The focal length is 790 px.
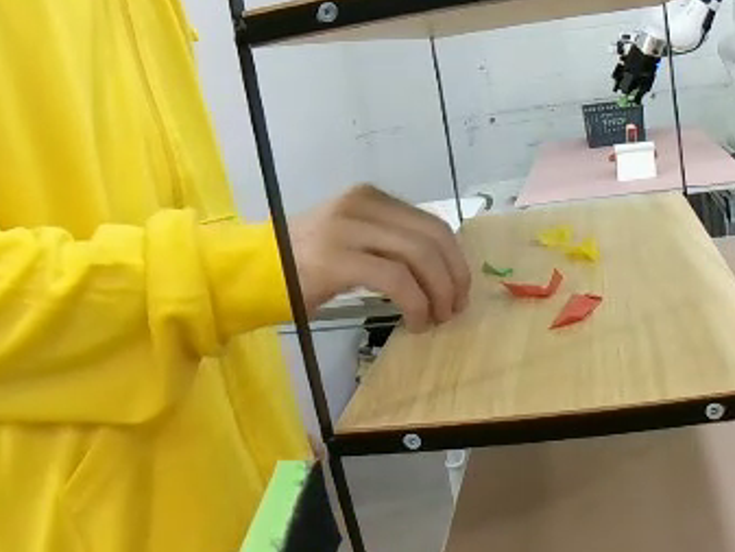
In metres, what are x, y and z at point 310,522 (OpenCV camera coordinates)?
(-0.011, 0.043, 0.134)

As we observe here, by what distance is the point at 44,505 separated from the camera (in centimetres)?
45.8

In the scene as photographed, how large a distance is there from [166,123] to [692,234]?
0.39 metres

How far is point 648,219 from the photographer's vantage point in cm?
57.7

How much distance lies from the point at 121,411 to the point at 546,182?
184.9cm

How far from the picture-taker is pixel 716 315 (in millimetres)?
373

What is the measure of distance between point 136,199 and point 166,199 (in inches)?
1.68

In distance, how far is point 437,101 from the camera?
11.920 ft

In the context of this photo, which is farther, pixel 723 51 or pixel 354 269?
pixel 723 51

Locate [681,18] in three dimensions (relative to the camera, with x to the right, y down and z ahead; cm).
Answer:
(82.1, -68.2, 189.7)

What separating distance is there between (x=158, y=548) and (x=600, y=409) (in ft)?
1.12

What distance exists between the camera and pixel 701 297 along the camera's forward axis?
1.308 feet

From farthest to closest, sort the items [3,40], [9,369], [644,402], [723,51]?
1. [723,51]
2. [3,40]
3. [9,369]
4. [644,402]

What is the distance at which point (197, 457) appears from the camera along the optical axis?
0.54 m

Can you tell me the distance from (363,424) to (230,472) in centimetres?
26.3

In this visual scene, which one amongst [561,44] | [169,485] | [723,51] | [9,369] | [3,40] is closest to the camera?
[9,369]

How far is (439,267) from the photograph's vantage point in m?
0.43

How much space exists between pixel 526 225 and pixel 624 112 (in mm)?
1900

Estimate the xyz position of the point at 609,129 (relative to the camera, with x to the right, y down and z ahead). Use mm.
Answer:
(779, -473, 2446)

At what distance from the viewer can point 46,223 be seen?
0.46 meters

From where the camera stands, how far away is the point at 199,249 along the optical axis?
0.41 metres

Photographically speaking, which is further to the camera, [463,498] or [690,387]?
[463,498]

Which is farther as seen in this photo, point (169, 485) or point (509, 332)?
point (169, 485)
